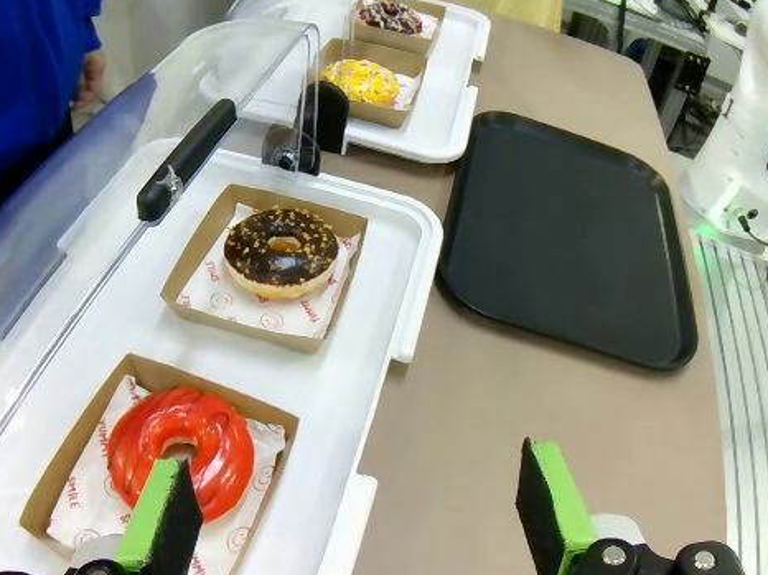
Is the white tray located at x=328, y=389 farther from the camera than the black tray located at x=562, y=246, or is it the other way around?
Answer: the black tray
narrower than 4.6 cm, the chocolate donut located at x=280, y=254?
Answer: no
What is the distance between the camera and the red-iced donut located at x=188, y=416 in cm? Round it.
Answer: 36 cm
